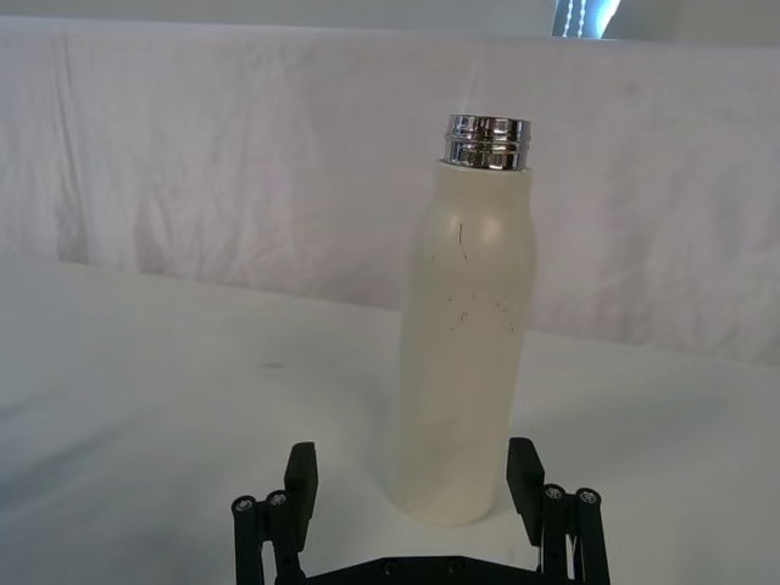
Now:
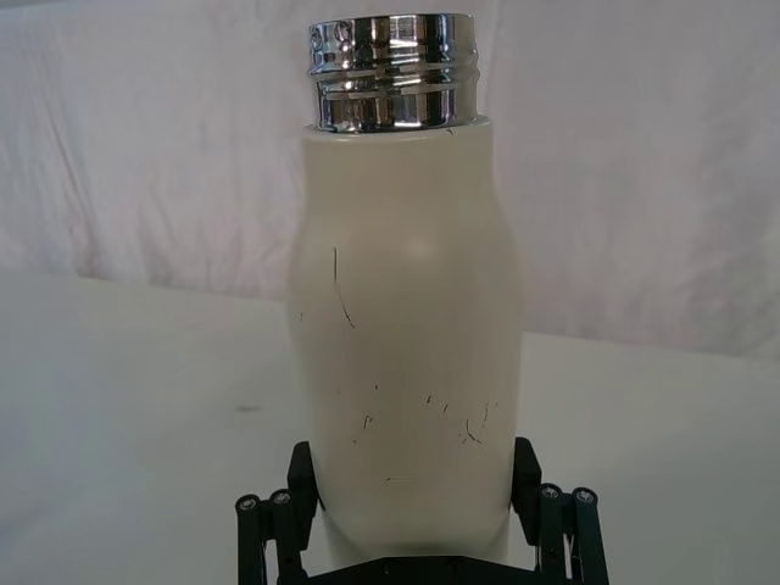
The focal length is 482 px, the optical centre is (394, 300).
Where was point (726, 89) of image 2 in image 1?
[625, 157]
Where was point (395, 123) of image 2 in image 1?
[490, 165]
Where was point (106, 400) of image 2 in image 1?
[144, 359]
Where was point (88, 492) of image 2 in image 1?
[158, 418]
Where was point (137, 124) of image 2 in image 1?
[151, 132]
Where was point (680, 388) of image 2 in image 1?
[591, 363]
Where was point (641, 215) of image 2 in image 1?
[566, 240]
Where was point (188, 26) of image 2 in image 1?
[215, 57]
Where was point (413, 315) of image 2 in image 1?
[489, 250]
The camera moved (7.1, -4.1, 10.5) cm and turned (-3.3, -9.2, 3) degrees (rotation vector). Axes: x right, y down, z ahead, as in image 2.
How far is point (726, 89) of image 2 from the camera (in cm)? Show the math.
Same point in image 1: (625, 157)
Lens distortion: small
Without the rotation = (625, 157) rotated by (3.3, 9.2, -3) degrees = (726, 95)
Shift in y = 95 - 89 = 6 px, too small to triangulate
Estimated depth ≈ 36.4 cm
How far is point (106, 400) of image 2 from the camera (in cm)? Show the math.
Same point in image 1: (144, 359)
Lens distortion: small
Without the rotation = (144, 359) rotated by (3.3, 9.2, -3) degrees = (239, 338)
Shift in x = 239 - 106 = 133 px
Pixels from centre = 239 - 394 = -155 px
Depth = (focal length × move right - pixels from centre × move ahead) / shift = (482 × 7.1 - (-155) × 10.5) / 133 = (3422.2 - (-1627.5)) / 133 = 5049.7 / 133 = 38.0 cm
